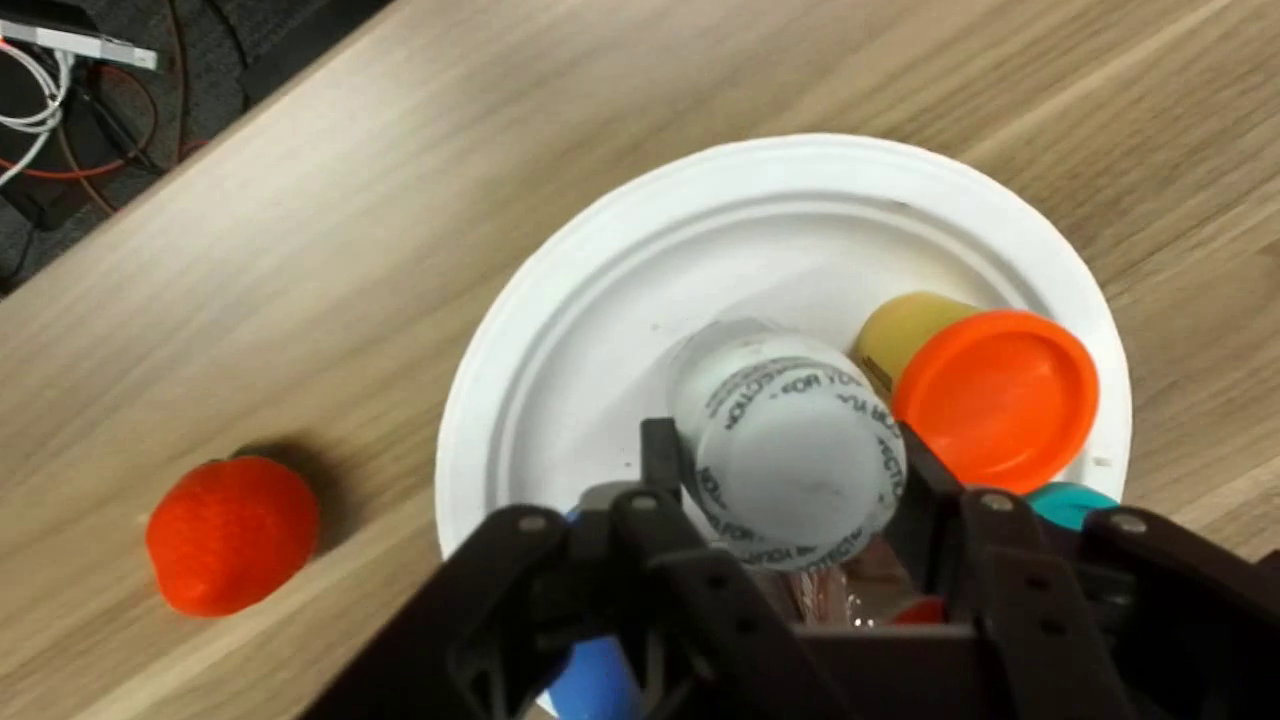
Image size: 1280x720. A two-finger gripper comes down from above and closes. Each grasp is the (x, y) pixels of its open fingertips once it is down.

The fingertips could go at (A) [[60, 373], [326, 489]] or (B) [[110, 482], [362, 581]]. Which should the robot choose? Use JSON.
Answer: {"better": "B", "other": "slips"}

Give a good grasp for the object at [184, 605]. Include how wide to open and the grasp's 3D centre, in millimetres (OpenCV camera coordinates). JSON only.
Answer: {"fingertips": [[153, 452], [337, 576]], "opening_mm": 64, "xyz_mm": [-119, 46, 222]}

